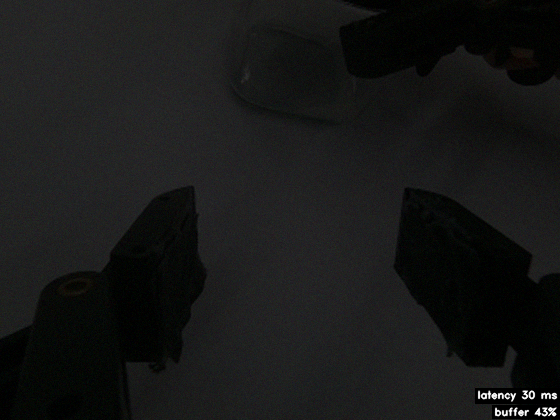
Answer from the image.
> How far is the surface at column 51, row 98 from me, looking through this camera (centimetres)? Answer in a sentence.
The depth is 15.3 centimetres.
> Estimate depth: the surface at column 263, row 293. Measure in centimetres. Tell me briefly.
Depth: 14.4 centimetres.
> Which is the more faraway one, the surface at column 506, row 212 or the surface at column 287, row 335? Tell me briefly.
The surface at column 506, row 212, I'd say.
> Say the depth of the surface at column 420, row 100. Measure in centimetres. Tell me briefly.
Somewhere near 22.8 centimetres.
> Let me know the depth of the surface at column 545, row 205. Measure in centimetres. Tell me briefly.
Looks like 22.0 centimetres.
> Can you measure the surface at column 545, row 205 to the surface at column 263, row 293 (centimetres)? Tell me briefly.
About 17.6 centimetres apart.
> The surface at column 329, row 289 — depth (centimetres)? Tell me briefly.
Close to 15.4 centimetres.
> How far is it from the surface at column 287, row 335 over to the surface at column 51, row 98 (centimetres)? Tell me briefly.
Best guess: 13.6 centimetres.
